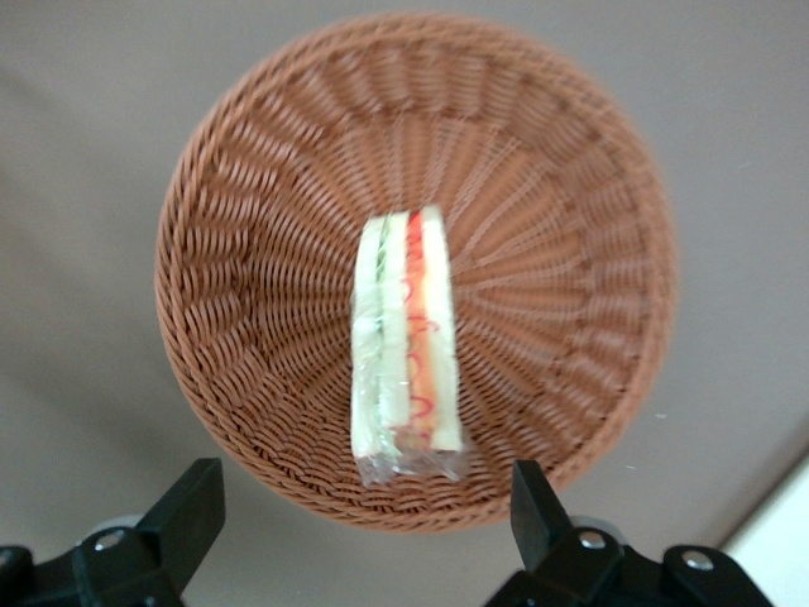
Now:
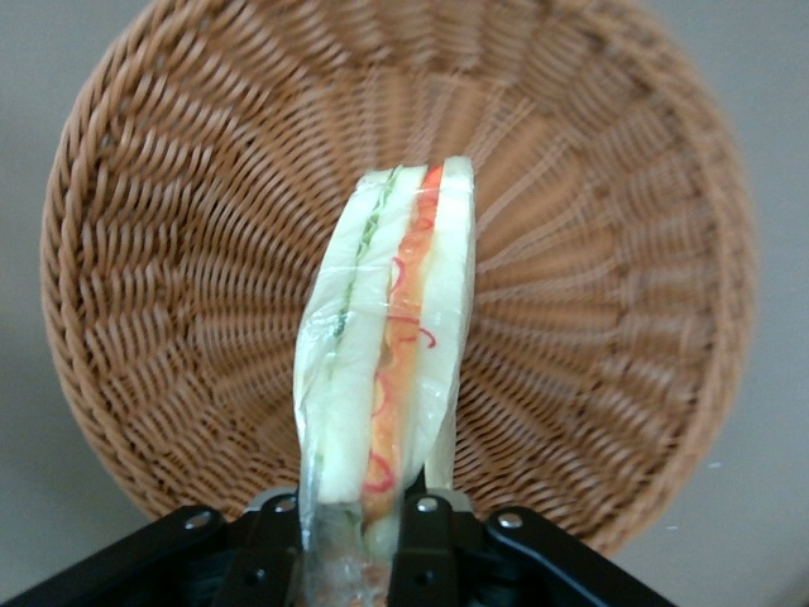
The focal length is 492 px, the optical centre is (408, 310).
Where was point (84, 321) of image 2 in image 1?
[183, 303]
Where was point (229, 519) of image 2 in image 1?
[289, 457]
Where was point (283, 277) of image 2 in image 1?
[330, 270]
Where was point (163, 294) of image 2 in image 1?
[235, 284]
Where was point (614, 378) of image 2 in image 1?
[582, 346]
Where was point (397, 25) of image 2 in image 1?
[419, 86]
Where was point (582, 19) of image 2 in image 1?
[552, 87]
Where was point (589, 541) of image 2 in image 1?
[563, 465]
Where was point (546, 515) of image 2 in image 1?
[531, 450]
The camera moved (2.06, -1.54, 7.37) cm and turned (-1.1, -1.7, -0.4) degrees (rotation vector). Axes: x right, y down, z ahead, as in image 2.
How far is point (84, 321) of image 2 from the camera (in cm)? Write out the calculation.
Same point in image 1: (183, 303)
Lens distortion: small
Corrected for the turn = (183, 303) rotated by (1.1, 1.7, 0.4) degrees = (200, 292)
Disparity in x = 200 − 84 = 116 px
Pixels from centre = 200 − 408 = -208 px
Depth = (focal length × move right − pixels from centre × move ahead) / disparity = (492 × 2.06 − (-208) × 7.37) / 116 = (1013.52 − (-1532.96)) / 116 = 2546.48 / 116 = 22.0 cm
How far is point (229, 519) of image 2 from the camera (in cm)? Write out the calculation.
Same point in image 1: (289, 457)
Lens distortion: small
Corrected for the turn = (289, 457) rotated by (1.1, 1.7, 0.4) degrees = (304, 445)
Disparity in x = 304 − 229 = 75 px
Pixels from centre = 304 − 408 = -104 px
Depth = (focal length × move right − pixels from centre × move ahead) / disparity = (492 × 2.06 − (-104) × 7.37) / 75 = (1013.52 − (-766.48)) / 75 = 1780 / 75 = 23.7 cm
